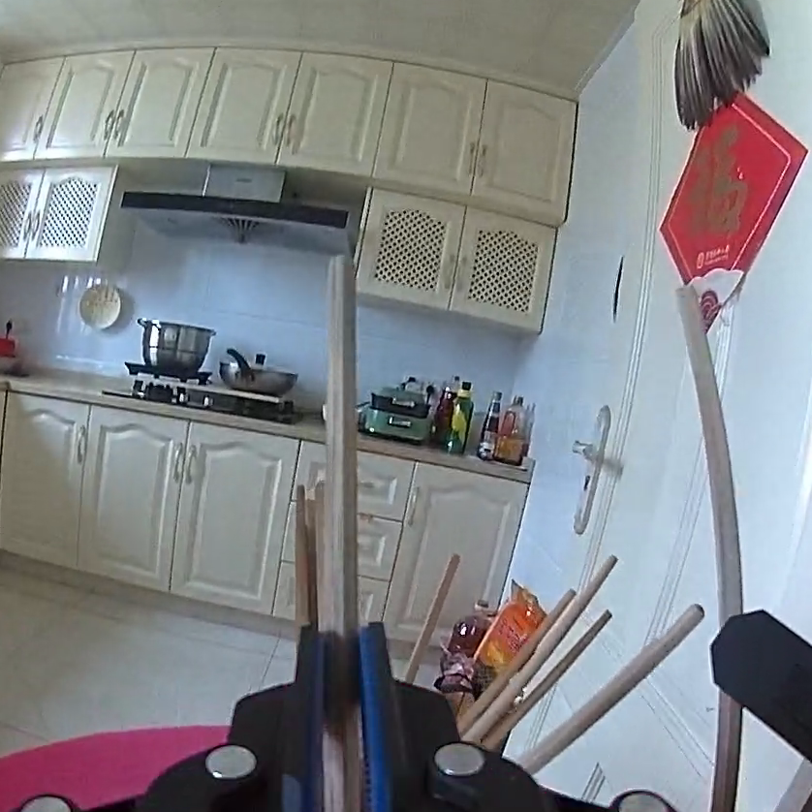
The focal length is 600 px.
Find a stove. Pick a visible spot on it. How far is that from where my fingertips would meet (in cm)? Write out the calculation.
Where the fingertips would meet: pixel (326, 650), depth ≈ 13.1 cm
Stove: pixel (171, 390), depth ≈ 238.7 cm
Forward = object depth - fingertip depth = 238.7 - 13.1 = 225.6 cm
Right of the fingertips ≈ -64.3 cm
Down from the fingertips ≈ -46.4 cm
Straight-line distance = √(forward² + right² + down²) = √(225.6² + (-64.3)² + (-46.4)²) = 239.1 cm
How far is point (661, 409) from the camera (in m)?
0.876
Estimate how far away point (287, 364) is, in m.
2.629
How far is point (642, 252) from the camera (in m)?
1.005
